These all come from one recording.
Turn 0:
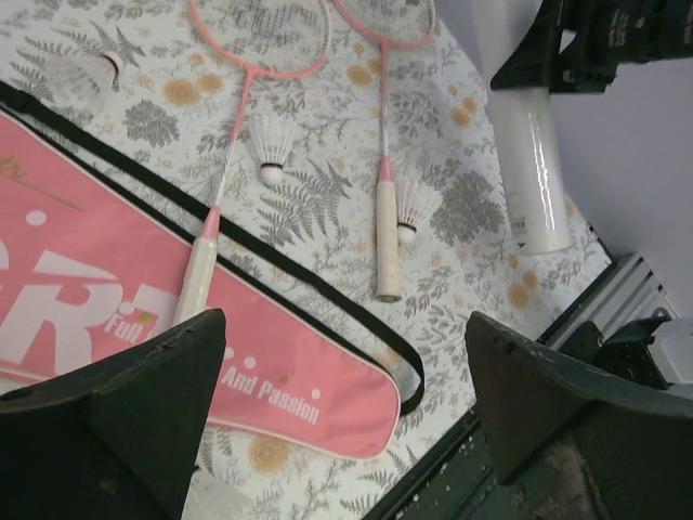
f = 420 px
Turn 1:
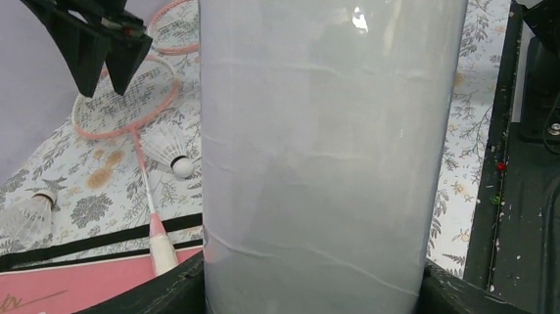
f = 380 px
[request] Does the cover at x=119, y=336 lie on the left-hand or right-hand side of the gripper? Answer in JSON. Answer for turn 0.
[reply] {"estimate": "left"}
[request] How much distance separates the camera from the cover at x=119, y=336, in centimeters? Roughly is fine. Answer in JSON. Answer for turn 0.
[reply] {"estimate_cm": 39}
